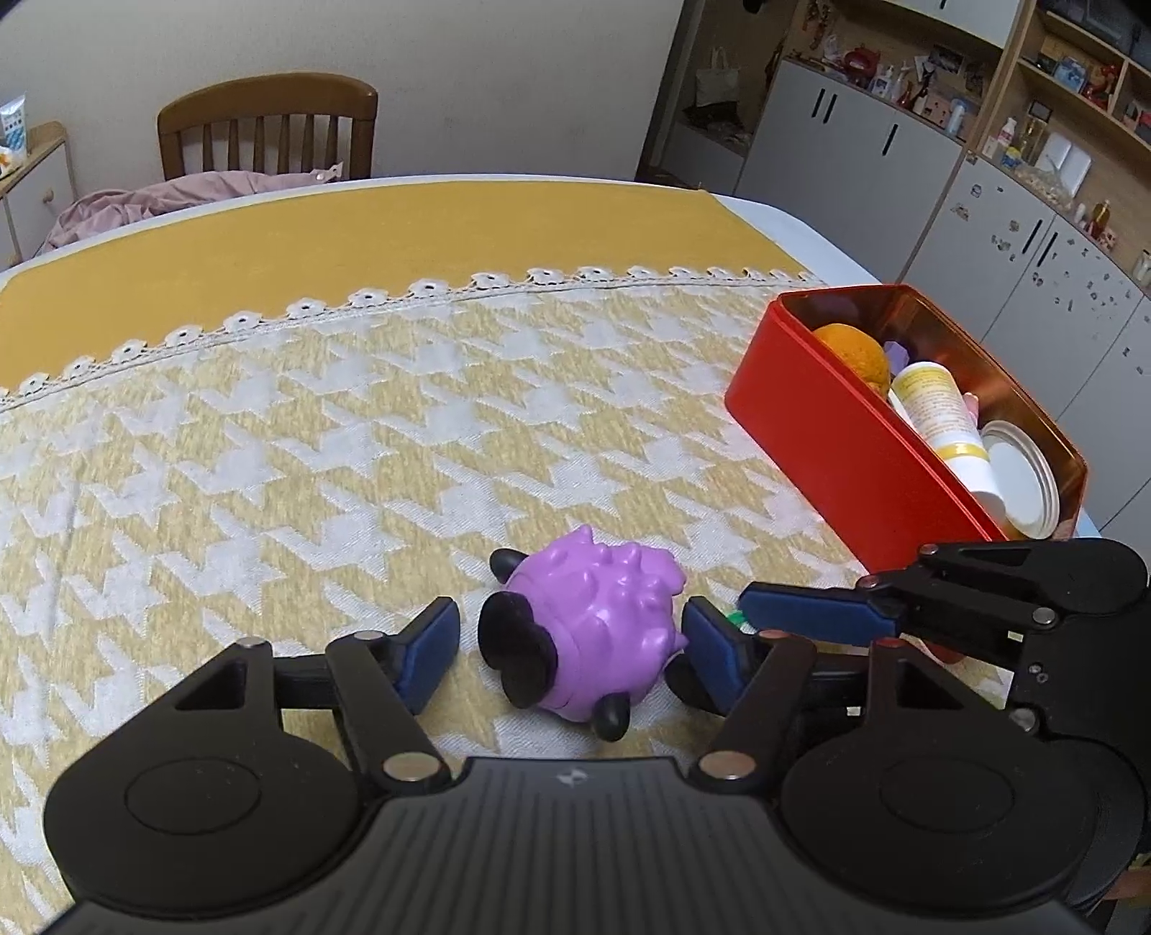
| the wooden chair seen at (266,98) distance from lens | 639 millimetres. |
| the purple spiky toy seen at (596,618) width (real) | 51 millimetres. |
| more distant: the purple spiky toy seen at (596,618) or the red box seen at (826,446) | The red box. |
